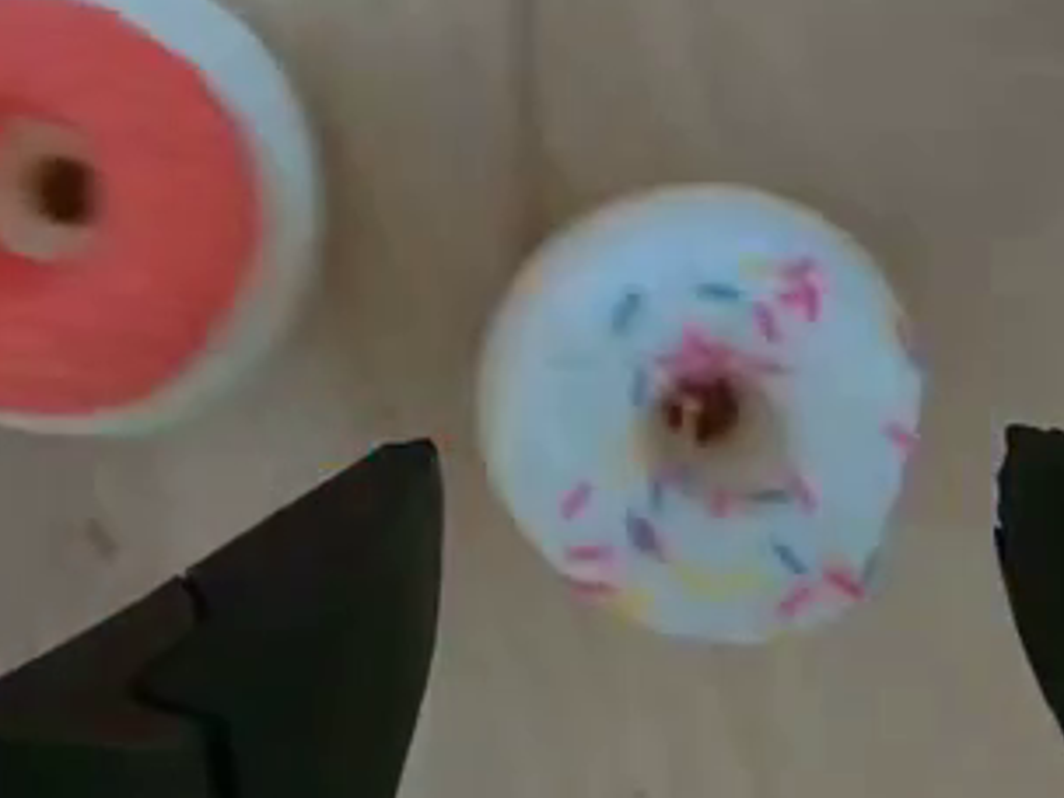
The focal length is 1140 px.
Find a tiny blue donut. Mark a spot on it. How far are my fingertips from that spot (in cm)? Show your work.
Where the fingertips would meet: pixel (713, 462), depth ≈ 11.0 cm
Tiny blue donut: pixel (705, 379), depth ≈ 11.7 cm
Forward = object depth − fingertip depth = 11.7 − 11.0 = 0.7 cm
Right of the fingertips ≈ 0.0 cm
Down from the fingertips ≈ -0.7 cm
Straight-line distance = √(forward² + right² + down²) = √(0.7² + 0.0² + (-0.7)²) = 1.0 cm
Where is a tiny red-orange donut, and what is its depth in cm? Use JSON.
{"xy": [43, 337], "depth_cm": 10.6}
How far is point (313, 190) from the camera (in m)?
0.12
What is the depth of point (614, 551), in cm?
11.5
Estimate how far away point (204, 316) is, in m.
0.11
